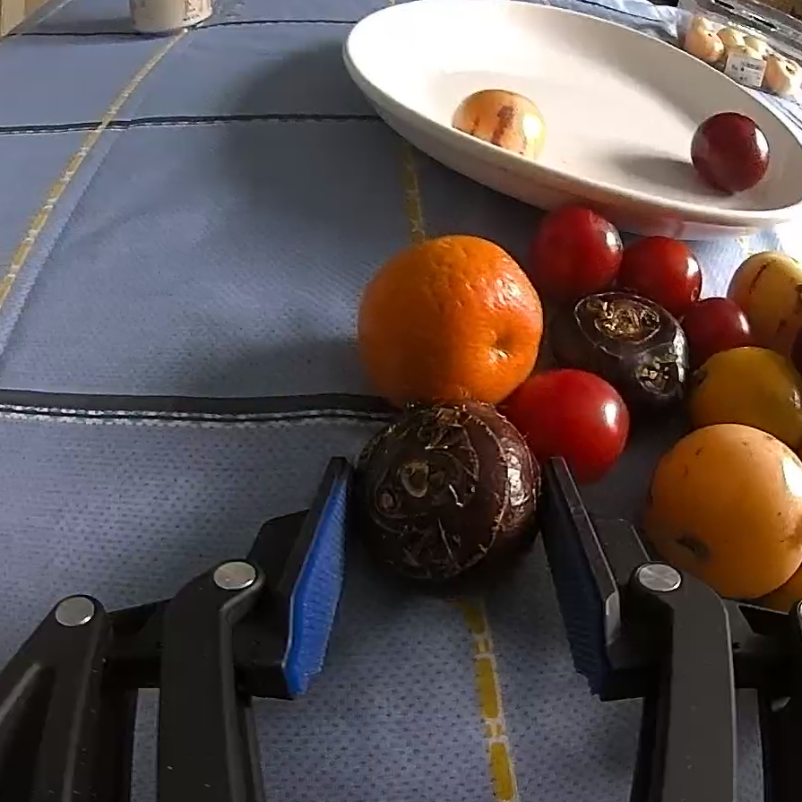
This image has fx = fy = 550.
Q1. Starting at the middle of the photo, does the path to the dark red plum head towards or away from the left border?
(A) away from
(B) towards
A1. (A) away from

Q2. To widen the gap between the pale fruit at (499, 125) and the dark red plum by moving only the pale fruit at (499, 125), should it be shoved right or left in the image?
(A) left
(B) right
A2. (A) left

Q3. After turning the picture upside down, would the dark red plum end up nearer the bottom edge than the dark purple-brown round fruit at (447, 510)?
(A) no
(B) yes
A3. (B) yes

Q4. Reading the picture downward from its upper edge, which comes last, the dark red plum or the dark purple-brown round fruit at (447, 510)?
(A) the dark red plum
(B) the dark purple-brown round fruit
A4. (B) the dark purple-brown round fruit

